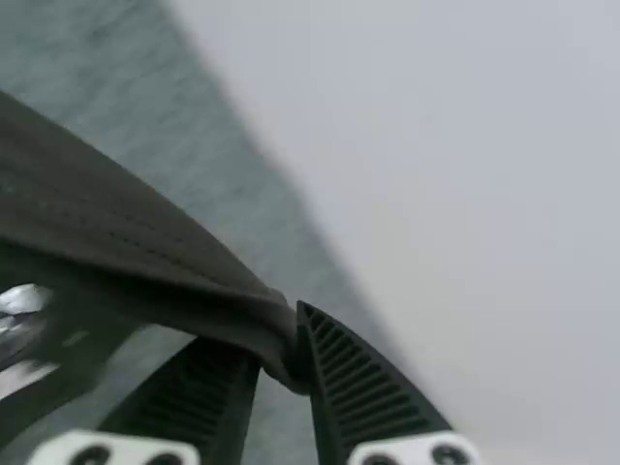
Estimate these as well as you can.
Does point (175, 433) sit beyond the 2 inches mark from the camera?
Yep.
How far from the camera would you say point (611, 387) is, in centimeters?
Approximately 36.0 centimeters.
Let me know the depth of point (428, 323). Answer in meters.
Approximately 0.420 meters.
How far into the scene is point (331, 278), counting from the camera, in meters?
Approximately 0.411 meters.
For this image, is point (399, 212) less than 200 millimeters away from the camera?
Nope.
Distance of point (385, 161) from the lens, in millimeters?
Approximately 366 millimeters.
